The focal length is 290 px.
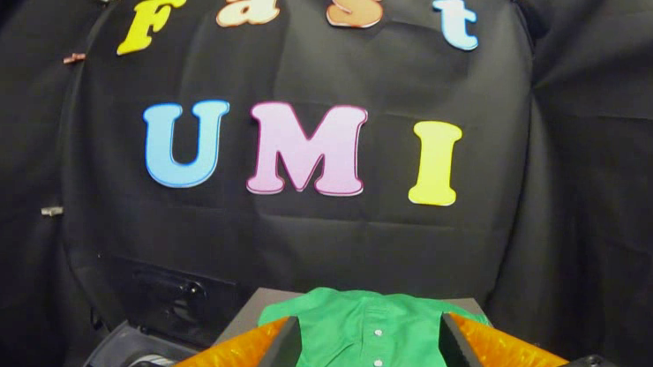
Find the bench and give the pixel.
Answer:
[242,328]

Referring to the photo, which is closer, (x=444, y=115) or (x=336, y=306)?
(x=336, y=306)

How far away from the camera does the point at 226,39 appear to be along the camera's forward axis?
932 mm

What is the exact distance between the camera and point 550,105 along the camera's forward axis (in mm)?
804

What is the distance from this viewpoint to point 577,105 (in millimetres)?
672

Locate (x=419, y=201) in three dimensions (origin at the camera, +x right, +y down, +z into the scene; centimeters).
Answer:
(32.1, 7.1, 96.4)

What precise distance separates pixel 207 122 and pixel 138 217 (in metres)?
0.522

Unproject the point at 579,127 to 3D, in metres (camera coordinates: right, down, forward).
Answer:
(0.821, -0.236, 0.671)

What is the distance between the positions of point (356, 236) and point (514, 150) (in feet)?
2.371

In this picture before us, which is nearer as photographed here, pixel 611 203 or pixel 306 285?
pixel 611 203

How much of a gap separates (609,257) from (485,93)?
0.814 metres

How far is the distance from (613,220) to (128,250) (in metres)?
1.754

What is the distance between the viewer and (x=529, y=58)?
2.992 ft

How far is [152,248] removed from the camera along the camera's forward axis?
991mm

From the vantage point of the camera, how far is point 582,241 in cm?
61.5

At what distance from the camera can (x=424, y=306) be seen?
39.2cm

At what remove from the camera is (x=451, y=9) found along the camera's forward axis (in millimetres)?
933

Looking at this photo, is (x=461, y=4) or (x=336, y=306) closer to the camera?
(x=336, y=306)
